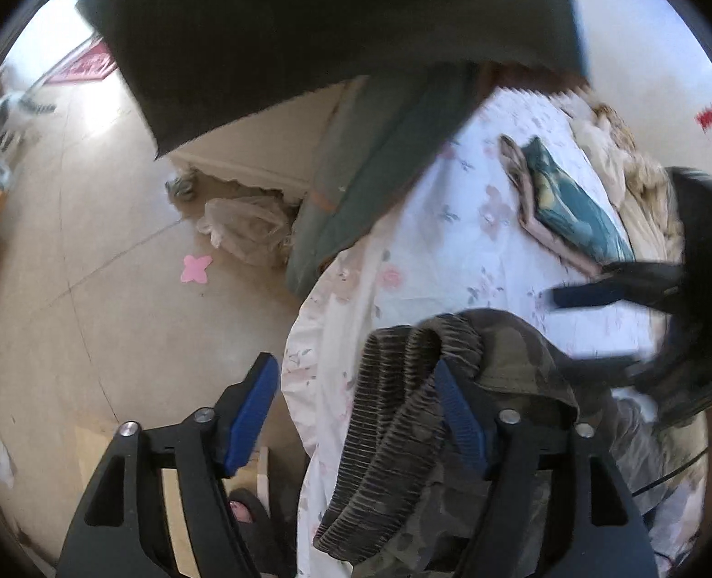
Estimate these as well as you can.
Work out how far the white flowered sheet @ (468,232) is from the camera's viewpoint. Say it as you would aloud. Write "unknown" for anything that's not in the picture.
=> twenty-two centimetres
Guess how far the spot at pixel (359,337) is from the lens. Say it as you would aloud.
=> twenty centimetres
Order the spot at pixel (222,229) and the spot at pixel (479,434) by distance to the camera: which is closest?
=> the spot at pixel (479,434)
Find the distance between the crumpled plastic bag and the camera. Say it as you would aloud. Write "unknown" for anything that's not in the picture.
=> fifty-five centimetres
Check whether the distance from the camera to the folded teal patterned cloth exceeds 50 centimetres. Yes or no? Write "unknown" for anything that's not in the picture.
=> no
